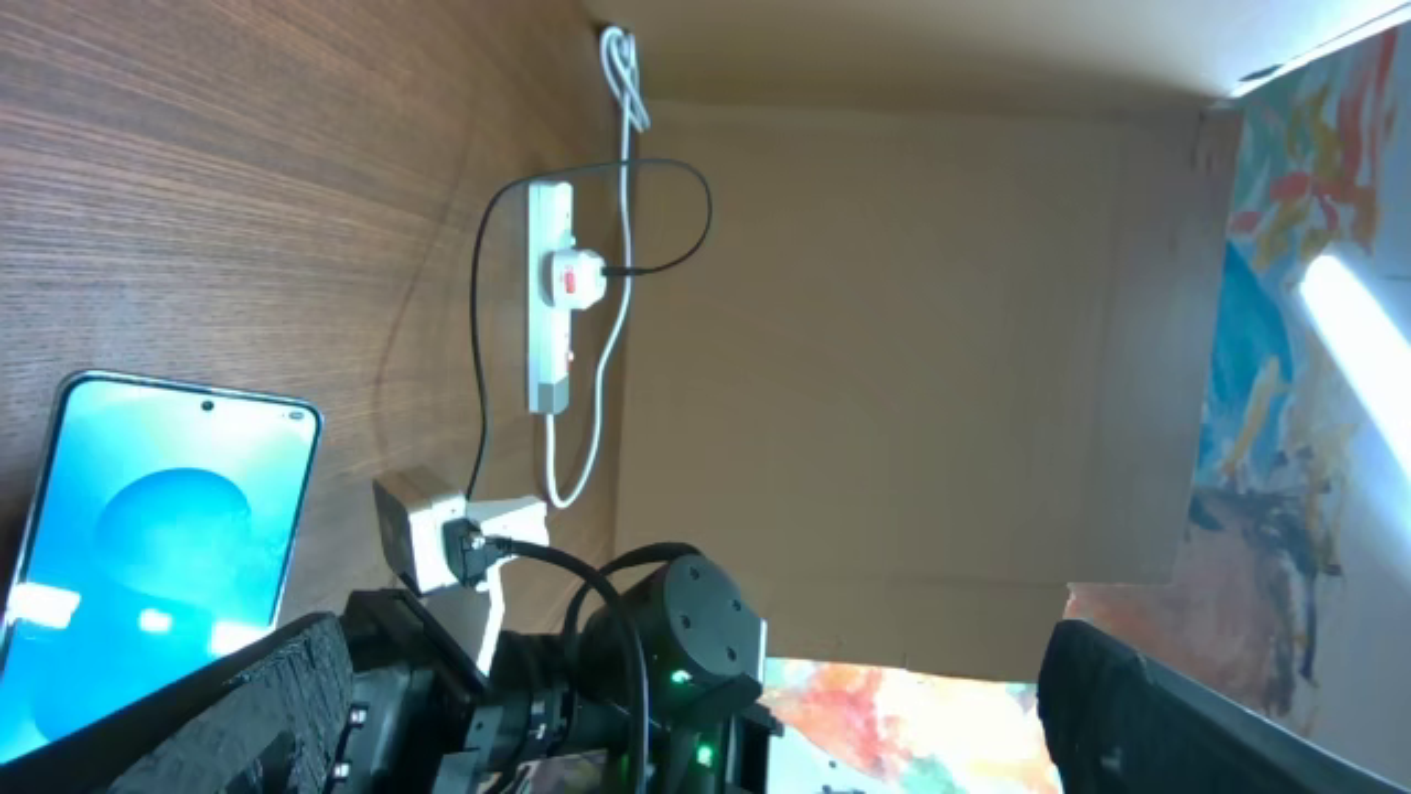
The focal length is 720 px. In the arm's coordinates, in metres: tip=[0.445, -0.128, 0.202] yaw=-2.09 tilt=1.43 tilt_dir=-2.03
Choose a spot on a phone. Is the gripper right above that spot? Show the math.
Phone: at (115, 609)
Where the gripper would land: left of the picture
Error right in the picture: about 0.078 m
Error up in the picture: about -0.081 m
Picture right, in the arm's axes = (cos(yaw), sin(yaw)) = (cos(-2.09), sin(-2.09)) = (-0.496, -0.868)
Picture up, in the arm's axes = (-sin(yaw), cos(yaw)) = (0.868, -0.496)
Move = error right * picture right + error up * picture up = 0.078 * (-0.496, -0.868) + (-0.081) * (0.868, -0.496) = (-0.109, -0.028) m
New position = tip + move = (0.445, -0.128) + (-0.109, -0.028) = (0.336, -0.156) m
Distance to move = sqrt((-0.109)^2 + (-0.028)^2) = 0.113 m
Lined up (within 0.02 m)? 0.113 >= 0.02, so no
